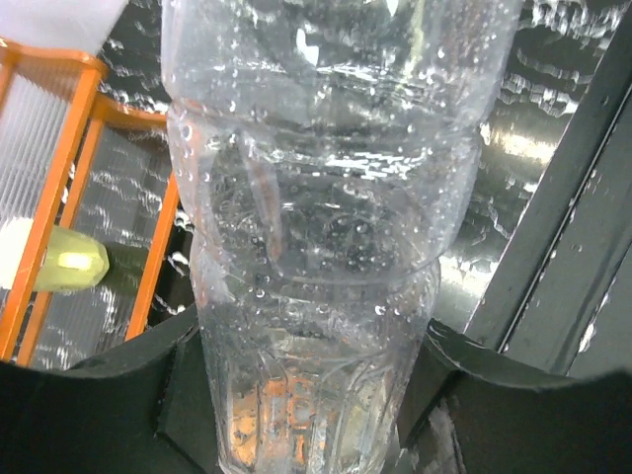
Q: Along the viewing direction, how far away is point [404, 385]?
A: Point [404, 385] sits about 9.6 cm away.
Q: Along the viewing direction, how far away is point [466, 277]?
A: Point [466, 277] sits about 43.3 cm away.
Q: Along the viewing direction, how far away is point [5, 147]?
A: Point [5, 147] sits about 45.4 cm away.
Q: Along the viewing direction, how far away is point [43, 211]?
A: Point [43, 211] sits about 40.2 cm away.
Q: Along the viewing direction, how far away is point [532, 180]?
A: Point [532, 180] sits about 43.5 cm away.
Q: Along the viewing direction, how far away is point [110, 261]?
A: Point [110, 261] sits about 55.5 cm away.
